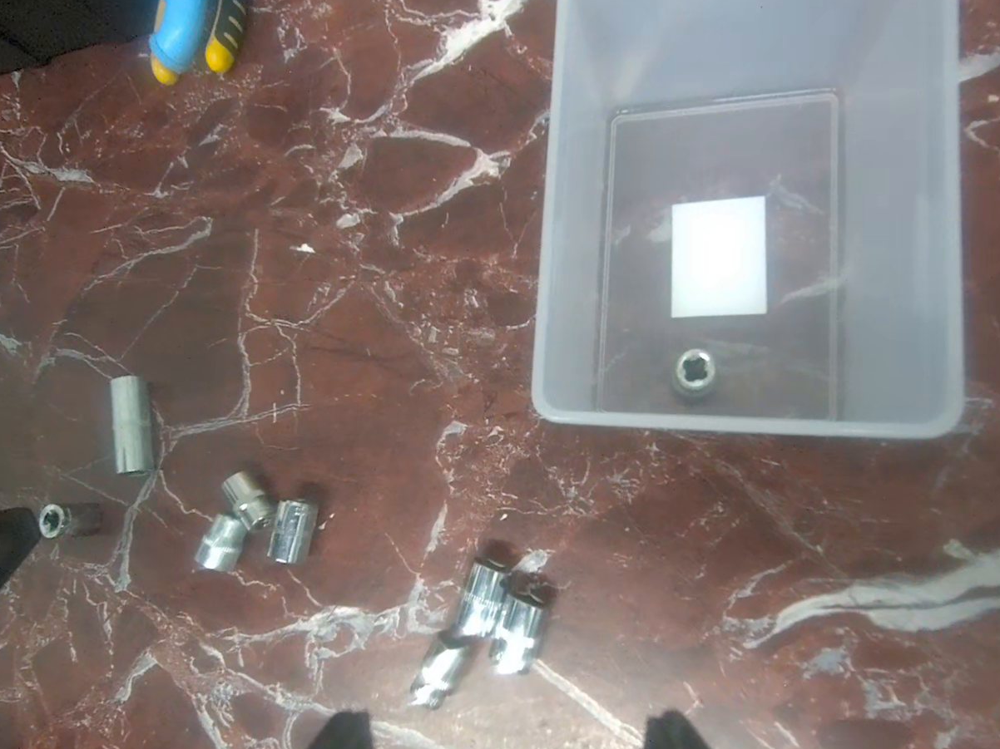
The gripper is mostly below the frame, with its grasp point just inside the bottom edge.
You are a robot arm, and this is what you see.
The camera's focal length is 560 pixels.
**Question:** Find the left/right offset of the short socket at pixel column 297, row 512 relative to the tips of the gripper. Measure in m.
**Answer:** left by 0.094 metres

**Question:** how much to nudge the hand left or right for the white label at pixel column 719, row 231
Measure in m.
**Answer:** right by 0.086 metres

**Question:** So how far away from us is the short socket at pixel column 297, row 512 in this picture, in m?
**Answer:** 0.254 metres

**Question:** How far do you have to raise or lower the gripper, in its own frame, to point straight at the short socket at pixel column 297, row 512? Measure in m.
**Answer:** down by 0.060 metres

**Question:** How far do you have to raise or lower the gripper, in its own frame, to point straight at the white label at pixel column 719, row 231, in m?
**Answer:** up by 0.050 metres

